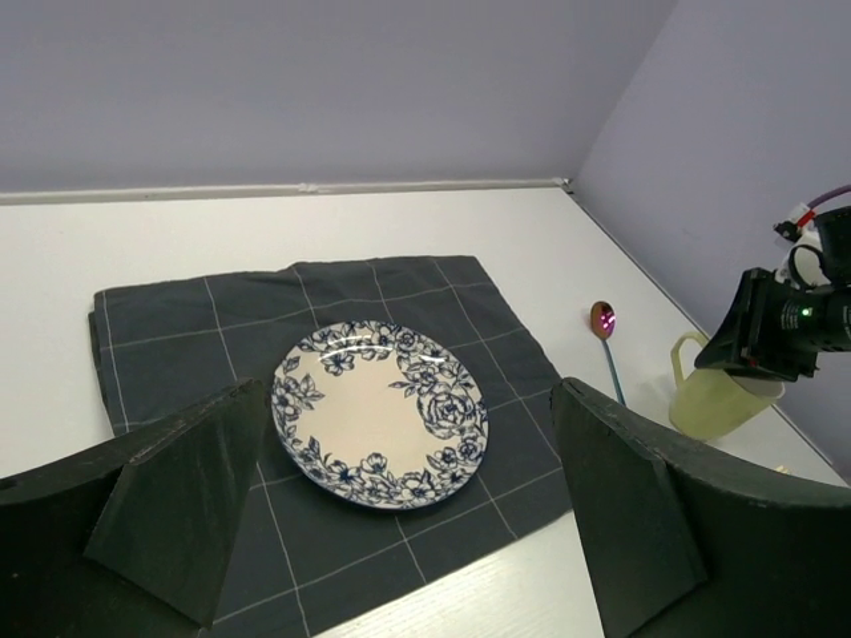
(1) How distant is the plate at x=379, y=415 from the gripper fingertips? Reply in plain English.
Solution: That's about 14.7 inches.
